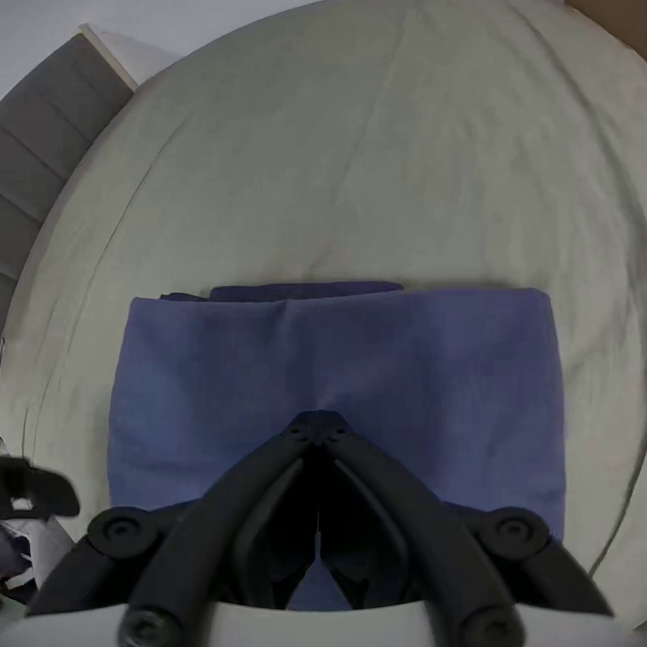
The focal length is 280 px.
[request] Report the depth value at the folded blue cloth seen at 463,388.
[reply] In this image, the depth of the folded blue cloth seen at 463,388 is roughly 10.8 cm.
